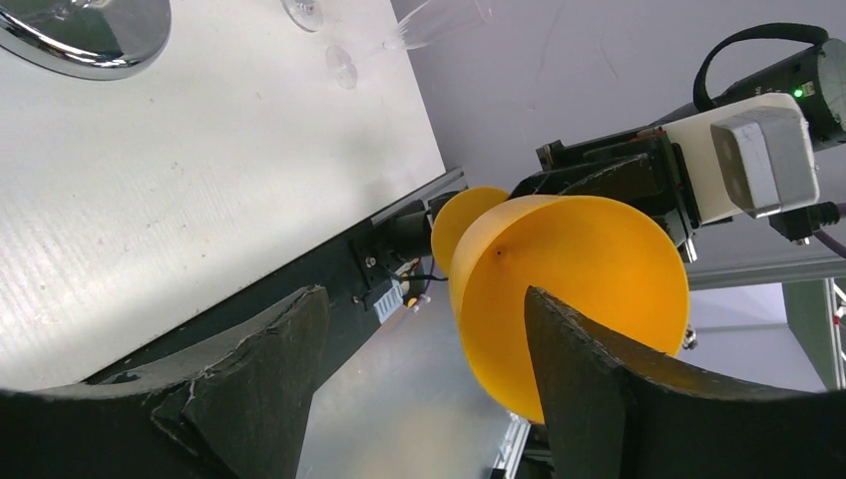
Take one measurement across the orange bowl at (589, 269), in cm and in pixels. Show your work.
Actual size ≈ 8.4 cm
Edges: (462, 341), (669, 240)
Size in pixels = sqrt((669 - 462)^2 + (341 - 240)^2) = 230 px
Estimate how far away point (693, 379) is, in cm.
7.1
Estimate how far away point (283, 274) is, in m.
0.441
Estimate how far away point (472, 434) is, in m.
0.711
